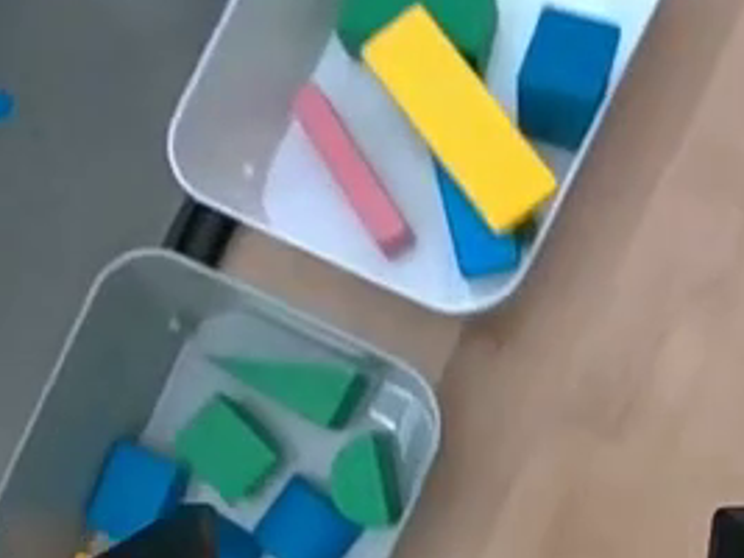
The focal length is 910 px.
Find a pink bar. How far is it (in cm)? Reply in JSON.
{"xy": [352, 168], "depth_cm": 36.3}
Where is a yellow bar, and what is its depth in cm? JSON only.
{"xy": [458, 121], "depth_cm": 33.5}
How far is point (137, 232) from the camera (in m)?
1.250
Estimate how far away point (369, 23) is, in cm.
36.3
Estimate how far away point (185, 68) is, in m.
1.253
